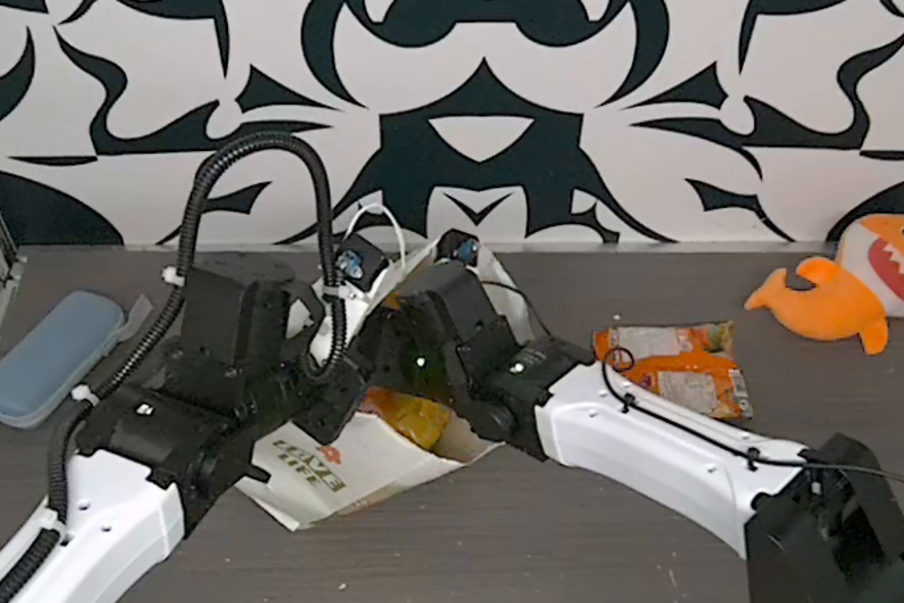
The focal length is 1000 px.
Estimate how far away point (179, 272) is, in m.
0.600
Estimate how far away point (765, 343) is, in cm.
114.0
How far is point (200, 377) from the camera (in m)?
0.608
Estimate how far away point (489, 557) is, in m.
0.975
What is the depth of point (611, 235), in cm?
127.1
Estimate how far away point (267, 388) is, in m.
0.653
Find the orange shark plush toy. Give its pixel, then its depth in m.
(892, 264), 1.112 m
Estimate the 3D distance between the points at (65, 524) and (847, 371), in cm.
89.2
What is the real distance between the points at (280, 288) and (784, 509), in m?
0.318
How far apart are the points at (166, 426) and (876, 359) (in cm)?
86.5
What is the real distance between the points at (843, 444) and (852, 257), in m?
0.640
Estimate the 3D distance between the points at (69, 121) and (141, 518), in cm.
76.1
